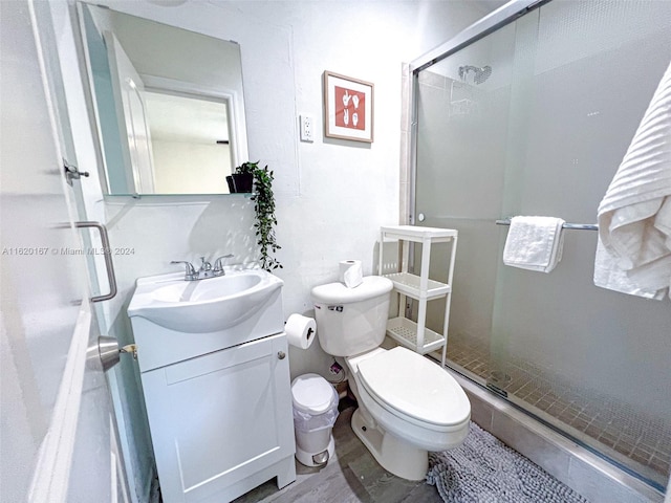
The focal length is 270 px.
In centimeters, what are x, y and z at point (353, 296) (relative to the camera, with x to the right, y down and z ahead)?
(8, 20, 125)

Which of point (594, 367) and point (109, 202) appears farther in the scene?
point (594, 367)

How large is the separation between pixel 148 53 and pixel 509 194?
1.58 metres

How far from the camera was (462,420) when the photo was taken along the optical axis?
0.91 meters

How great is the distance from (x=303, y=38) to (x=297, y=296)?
46.3 inches

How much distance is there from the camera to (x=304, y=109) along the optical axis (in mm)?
1264

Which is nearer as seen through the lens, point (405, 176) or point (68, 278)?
point (68, 278)

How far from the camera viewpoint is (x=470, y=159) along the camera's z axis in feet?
4.72

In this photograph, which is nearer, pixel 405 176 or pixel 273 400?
pixel 273 400

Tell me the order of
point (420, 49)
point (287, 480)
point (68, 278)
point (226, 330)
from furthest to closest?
1. point (420, 49)
2. point (287, 480)
3. point (226, 330)
4. point (68, 278)

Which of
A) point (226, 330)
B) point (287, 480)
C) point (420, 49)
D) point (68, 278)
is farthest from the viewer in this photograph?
point (420, 49)

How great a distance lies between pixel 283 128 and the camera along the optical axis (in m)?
1.23

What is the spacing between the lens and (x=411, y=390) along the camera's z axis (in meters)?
1.03

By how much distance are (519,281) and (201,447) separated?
1496 millimetres

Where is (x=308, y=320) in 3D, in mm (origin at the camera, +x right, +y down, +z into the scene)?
(-116, 297, 1188)

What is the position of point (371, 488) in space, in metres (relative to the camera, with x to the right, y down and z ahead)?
(0.14, 0.94, 1.09)

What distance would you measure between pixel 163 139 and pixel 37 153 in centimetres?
84

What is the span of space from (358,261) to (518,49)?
3.89 feet

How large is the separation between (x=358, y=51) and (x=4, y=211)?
60.5 inches

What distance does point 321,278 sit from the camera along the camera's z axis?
141cm

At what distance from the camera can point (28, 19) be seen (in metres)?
0.34

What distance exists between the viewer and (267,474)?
3.48ft

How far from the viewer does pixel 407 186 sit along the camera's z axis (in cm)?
162
